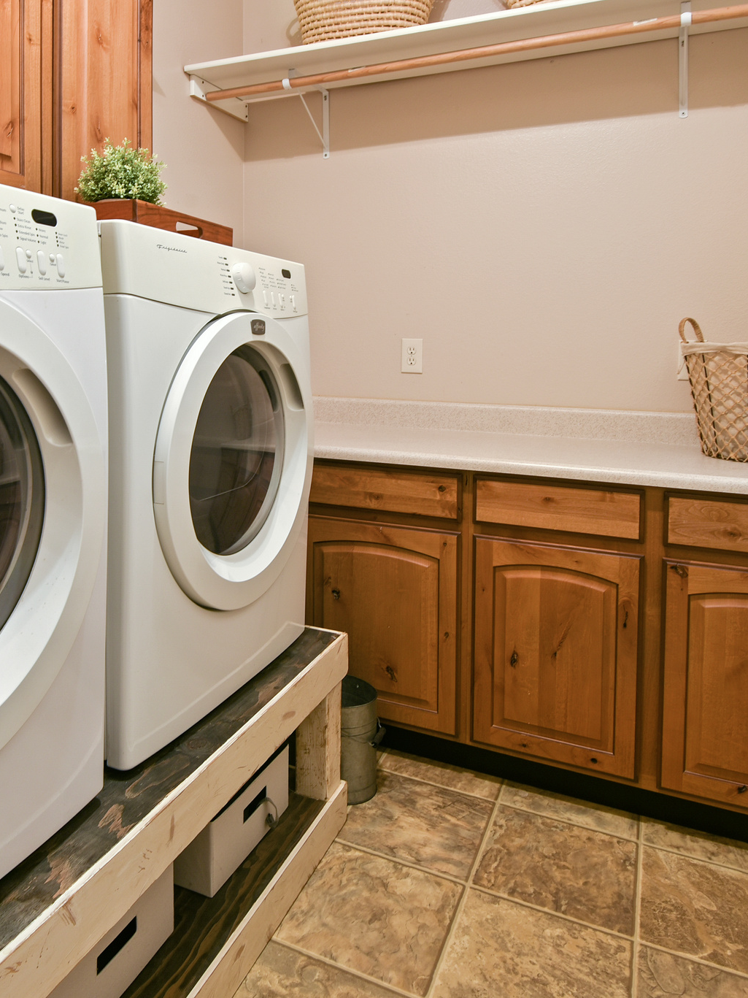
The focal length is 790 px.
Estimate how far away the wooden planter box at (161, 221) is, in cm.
160.6
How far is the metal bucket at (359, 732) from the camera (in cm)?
192.0
